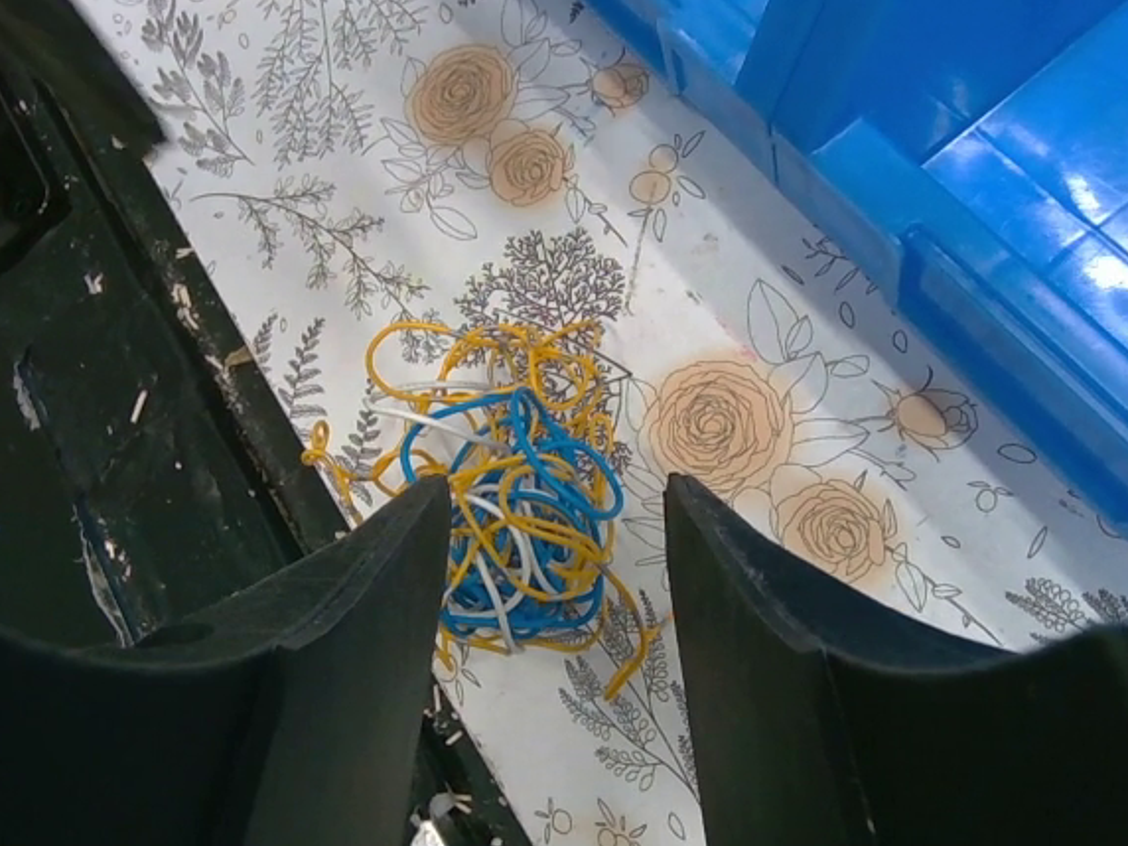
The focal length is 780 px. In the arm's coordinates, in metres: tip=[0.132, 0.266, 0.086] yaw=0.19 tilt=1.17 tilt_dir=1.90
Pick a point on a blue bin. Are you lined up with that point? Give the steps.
Blue bin: pixel (959, 85)
Spot straight below the gripper: (639, 531)
Gap right in the picture ≈ 0.088 m
Gap up in the picture ≈ 0.099 m
Picture right, in the arm's axes = (cos(yaw), sin(yaw)) = (cos(0.19), sin(0.19)) = (0.982, 0.189)
Picture up, in the arm's axes = (-sin(yaw), cos(yaw)) = (-0.189, 0.982)
Move = gap right · picture right + gap up · picture up = 0.088 · (0.982, 0.189) + 0.099 · (-0.189, 0.982) = (0.068, 0.114) m
Goal = tip + move = (0.132, 0.266) + (0.068, 0.114) = (0.200, 0.380) m
Length of the move = √(0.068² + 0.114²) = 0.133 m
Lined up (within 0.02 m)? 0.133 ≥ 0.02, so no
